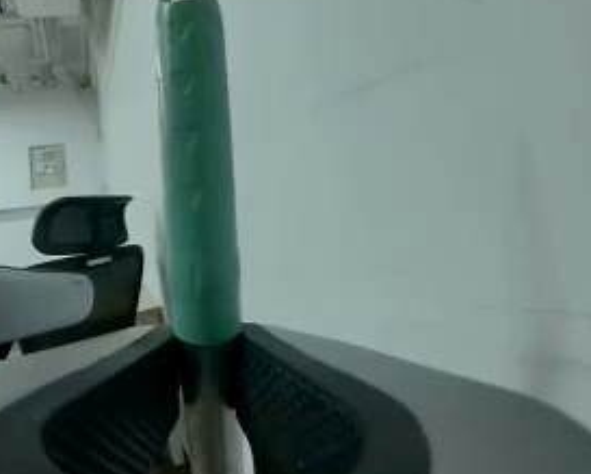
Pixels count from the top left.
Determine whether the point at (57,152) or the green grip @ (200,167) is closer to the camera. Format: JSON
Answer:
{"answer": "green grip @ (200,167)"}
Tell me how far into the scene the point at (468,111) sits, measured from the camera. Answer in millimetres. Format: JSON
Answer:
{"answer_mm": 191}
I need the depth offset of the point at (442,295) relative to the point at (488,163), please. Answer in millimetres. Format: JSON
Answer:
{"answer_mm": 51}
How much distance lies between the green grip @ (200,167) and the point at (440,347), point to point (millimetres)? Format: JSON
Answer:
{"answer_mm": 240}
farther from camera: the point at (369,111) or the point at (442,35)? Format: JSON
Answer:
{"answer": "point at (369,111)"}
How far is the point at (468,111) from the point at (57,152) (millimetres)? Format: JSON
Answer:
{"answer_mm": 4630}
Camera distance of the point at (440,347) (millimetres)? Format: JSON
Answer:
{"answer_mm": 252}
